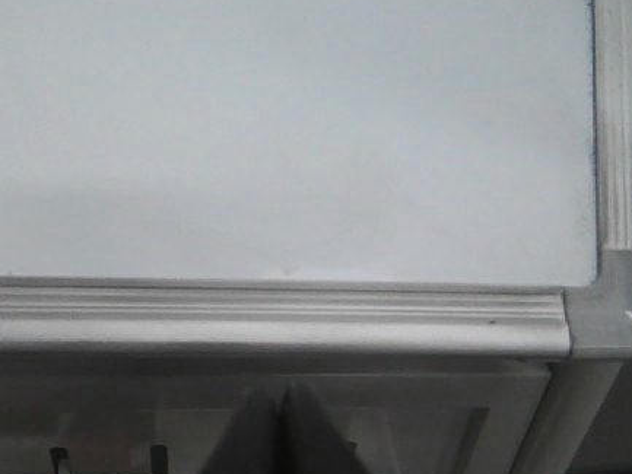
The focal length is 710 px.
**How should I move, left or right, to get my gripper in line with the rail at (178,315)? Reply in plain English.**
Left!

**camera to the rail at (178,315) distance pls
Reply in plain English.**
The rail at (178,315) sits about 7.7 inches away.

